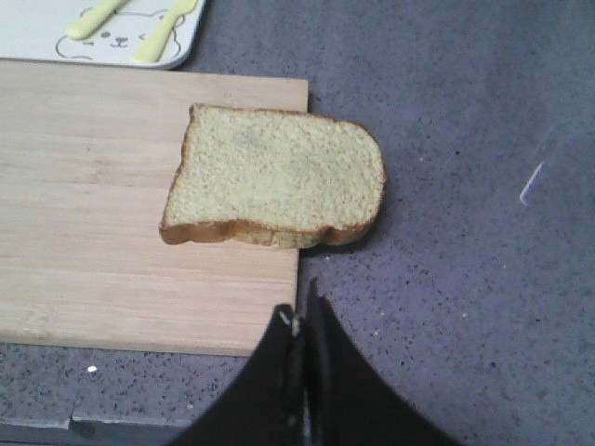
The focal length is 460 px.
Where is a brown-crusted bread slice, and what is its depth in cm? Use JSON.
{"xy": [267, 177], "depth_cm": 30.4}
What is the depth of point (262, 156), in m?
0.32
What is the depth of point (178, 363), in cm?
26.4
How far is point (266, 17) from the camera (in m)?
0.48
